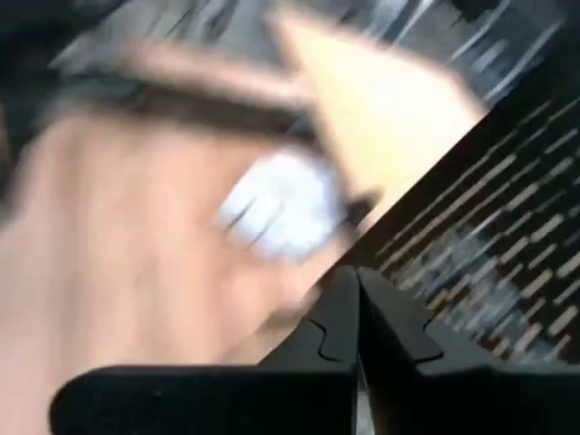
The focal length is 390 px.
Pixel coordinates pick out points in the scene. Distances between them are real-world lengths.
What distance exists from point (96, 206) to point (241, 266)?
160 mm

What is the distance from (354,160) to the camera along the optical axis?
27.98 inches

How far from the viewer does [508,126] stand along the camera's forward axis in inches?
10.65

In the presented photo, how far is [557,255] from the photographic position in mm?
232

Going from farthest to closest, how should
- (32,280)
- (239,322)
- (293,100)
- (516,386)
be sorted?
(293,100) → (239,322) → (32,280) → (516,386)

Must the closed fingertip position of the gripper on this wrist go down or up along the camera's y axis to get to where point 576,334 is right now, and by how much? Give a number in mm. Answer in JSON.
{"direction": "down", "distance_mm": 50}

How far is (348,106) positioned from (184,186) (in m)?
0.484

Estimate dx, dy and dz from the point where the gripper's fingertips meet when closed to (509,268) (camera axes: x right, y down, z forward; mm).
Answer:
(131, 16, 148)

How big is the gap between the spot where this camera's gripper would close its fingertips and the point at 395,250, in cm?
24.2

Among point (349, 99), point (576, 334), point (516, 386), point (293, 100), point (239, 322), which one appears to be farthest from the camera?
point (349, 99)

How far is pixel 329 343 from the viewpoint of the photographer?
0.063m

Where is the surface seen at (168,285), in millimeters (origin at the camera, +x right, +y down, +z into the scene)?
(-118, 67, 393)

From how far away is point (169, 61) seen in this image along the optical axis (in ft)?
1.993

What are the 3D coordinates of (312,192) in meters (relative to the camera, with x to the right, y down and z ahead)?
(0.032, -0.034, 0.538)

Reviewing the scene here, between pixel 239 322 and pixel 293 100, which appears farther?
pixel 293 100

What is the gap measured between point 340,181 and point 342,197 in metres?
0.069

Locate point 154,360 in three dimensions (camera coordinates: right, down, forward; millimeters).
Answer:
(-116, 123, 344)

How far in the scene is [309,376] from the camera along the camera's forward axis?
3.5 cm

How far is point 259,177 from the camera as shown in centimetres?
52.2

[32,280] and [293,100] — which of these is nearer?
[32,280]

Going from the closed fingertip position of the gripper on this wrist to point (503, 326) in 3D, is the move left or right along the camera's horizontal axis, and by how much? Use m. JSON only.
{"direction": "right", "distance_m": 0.124}

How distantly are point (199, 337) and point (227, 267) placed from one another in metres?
0.086

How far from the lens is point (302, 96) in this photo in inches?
28.96

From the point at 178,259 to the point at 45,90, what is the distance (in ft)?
0.673

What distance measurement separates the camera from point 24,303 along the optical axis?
0.329 metres

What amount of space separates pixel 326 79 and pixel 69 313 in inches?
28.17

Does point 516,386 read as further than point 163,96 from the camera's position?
No
